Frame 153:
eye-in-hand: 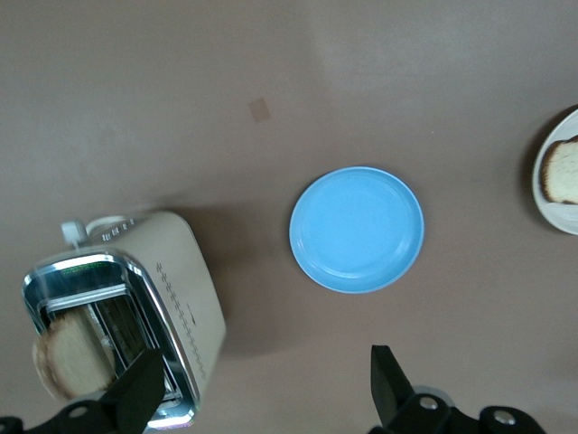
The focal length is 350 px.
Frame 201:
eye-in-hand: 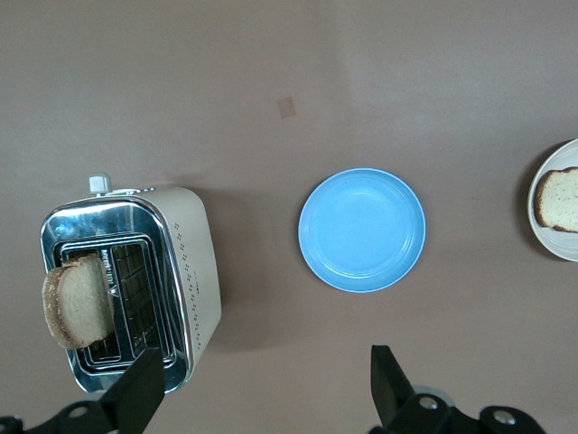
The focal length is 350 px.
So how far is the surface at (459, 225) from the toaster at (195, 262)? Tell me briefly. Around 41.6 centimetres, point to point.
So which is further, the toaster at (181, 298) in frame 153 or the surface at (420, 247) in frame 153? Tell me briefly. Farther: the surface at (420, 247) in frame 153
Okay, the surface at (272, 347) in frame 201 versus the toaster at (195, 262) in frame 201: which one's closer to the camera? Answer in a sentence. That's the toaster at (195, 262) in frame 201.
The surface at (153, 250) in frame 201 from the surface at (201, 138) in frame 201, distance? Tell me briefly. Close to 22.6 centimetres.
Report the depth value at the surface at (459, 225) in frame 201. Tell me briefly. 56.7 centimetres.
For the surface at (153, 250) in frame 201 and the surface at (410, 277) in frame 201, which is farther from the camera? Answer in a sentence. The farther one is the surface at (410, 277) in frame 201.
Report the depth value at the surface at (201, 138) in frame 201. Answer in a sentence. The depth is 55.1 centimetres.
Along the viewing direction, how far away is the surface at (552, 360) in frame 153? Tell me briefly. Roughly 60.6 centimetres.
